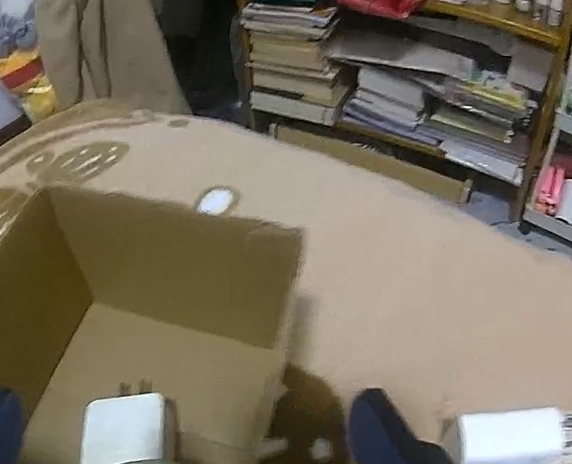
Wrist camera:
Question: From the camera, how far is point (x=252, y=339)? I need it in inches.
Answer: 11.5 in.

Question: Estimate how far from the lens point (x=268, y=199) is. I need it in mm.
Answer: 409 mm.

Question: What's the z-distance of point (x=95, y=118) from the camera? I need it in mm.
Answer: 538 mm.

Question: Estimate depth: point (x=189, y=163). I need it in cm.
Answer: 44.9 cm.

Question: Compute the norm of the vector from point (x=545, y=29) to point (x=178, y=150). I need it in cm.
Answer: 74.3 cm.

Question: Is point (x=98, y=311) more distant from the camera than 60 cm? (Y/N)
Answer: N.

